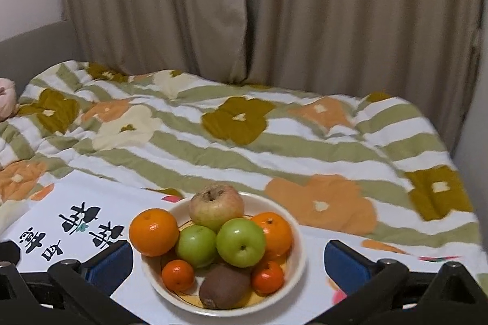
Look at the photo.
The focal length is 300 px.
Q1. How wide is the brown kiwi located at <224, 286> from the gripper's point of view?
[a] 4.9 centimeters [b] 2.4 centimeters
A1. a

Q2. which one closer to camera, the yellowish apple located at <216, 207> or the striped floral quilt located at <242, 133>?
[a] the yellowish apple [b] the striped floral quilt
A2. a

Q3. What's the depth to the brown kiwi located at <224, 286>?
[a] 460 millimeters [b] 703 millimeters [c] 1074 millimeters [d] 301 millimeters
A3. d

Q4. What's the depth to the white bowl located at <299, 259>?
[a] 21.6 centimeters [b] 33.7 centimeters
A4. b

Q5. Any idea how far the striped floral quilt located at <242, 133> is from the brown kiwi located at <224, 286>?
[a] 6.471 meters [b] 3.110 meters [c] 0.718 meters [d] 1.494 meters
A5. c

